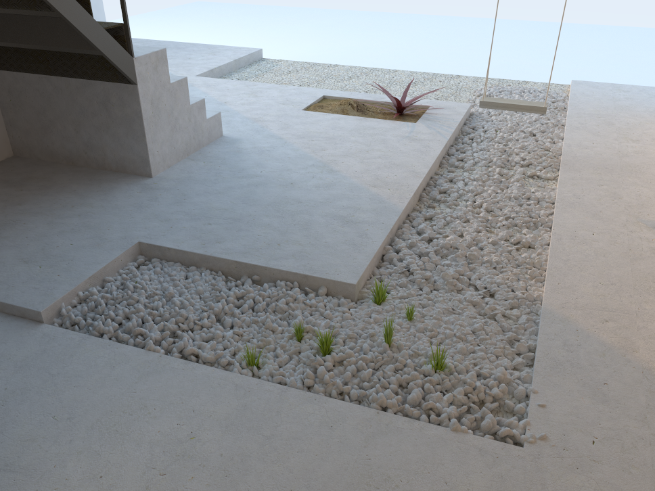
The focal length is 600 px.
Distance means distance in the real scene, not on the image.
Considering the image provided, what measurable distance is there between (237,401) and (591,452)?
1.24 metres

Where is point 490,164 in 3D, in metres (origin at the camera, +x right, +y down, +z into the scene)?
(1.20, -0.59, 4.45)

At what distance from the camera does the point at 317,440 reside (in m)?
1.98

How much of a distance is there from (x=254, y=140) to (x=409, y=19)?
11.9 m

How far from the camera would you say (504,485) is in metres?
1.82

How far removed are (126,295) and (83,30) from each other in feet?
4.70

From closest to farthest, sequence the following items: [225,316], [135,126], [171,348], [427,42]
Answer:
1. [171,348]
2. [225,316]
3. [135,126]
4. [427,42]

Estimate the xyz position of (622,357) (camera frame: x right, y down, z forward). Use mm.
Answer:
(1198, 454, 2396)

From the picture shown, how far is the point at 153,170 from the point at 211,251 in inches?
45.0

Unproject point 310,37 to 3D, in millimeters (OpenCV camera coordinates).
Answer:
(-361, -4325, 12948)

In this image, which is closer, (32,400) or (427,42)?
(32,400)

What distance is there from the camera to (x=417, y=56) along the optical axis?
11297mm

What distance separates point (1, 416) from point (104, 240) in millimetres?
1242

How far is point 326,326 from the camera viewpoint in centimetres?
258

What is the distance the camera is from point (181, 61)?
7.06 m

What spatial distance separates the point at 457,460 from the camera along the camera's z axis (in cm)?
191

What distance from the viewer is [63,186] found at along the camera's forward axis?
3787mm

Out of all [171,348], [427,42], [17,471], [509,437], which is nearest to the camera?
[17,471]

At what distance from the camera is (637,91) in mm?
6245

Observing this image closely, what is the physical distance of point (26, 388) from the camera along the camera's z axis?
220 centimetres

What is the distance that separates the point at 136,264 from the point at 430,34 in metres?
11.8

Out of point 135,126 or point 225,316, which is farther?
point 135,126

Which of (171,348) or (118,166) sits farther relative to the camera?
(118,166)
